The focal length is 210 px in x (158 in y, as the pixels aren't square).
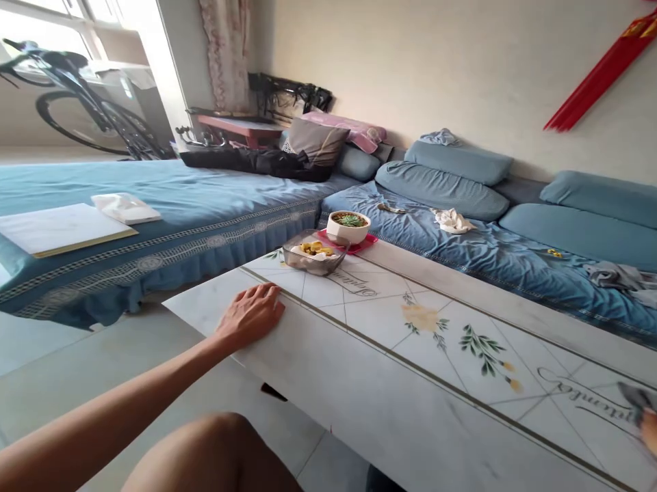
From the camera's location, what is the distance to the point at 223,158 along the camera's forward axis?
1323 mm

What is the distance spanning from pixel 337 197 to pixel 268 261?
2.569 ft

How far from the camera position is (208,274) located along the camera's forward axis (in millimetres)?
933

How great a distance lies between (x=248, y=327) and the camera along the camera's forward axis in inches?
15.56

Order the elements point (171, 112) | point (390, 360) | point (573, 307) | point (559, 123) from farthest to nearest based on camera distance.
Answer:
point (171, 112) → point (559, 123) → point (573, 307) → point (390, 360)

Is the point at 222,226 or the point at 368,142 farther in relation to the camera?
the point at 368,142

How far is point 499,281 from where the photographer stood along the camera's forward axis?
0.886m

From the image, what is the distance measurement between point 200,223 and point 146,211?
0.144m

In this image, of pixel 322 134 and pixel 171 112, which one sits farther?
pixel 171 112

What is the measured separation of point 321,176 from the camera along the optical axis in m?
1.358

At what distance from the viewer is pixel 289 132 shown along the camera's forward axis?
162.3 cm

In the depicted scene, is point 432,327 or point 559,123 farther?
point 559,123

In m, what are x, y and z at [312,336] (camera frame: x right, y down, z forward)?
(-0.029, 0.234, 0.424)

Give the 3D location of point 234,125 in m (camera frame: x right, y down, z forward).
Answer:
(-0.674, -1.167, 1.651)

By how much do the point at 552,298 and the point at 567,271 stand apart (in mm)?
232

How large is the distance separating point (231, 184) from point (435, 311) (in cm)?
119.2

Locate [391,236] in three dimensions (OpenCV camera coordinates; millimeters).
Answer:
(324, -63, 1049)

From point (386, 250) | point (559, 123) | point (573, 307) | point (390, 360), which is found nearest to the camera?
point (390, 360)

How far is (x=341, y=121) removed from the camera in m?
1.436

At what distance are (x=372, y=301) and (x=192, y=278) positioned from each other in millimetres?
716

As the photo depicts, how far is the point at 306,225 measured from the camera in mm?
1219

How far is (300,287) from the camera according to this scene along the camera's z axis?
1.762 feet

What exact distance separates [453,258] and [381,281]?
0.568 metres
